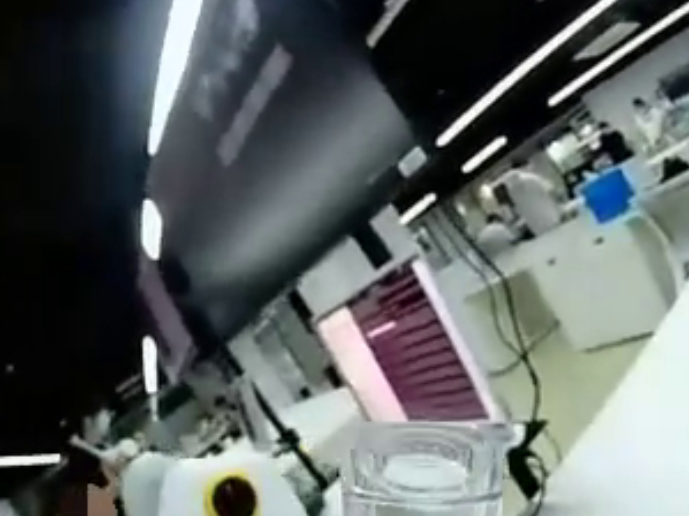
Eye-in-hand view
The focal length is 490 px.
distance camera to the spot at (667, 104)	456.0 centimetres.
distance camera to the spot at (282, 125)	52.6 centimetres.
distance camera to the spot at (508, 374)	361.1 centimetres.
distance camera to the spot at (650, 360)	72.6 centimetres.
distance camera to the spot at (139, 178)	291.3 centimetres.
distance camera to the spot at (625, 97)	501.4 centimetres.
